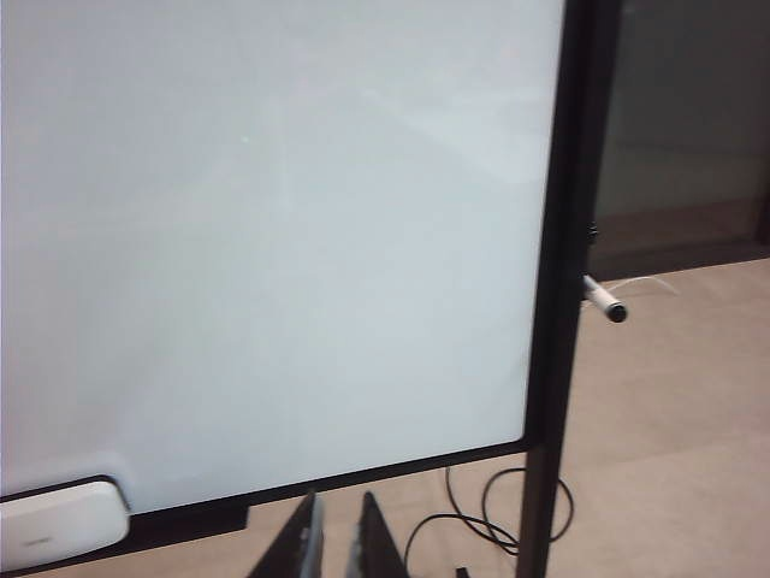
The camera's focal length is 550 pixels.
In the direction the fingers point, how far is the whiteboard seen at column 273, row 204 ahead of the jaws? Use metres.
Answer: Roughly 0.304 metres.
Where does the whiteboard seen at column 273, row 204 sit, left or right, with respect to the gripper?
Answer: Hmm, left.
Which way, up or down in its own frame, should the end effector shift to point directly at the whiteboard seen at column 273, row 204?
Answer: Go down.
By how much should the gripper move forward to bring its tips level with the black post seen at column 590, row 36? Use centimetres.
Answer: Roughly 35.1 centimetres ahead of the tips.
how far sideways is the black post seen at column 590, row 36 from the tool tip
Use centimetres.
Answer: 13.7 centimetres right, roughly.
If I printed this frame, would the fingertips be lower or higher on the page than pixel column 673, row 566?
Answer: In the frame, the fingertips appear higher than pixel column 673, row 566.
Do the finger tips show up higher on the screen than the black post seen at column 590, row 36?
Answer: No.
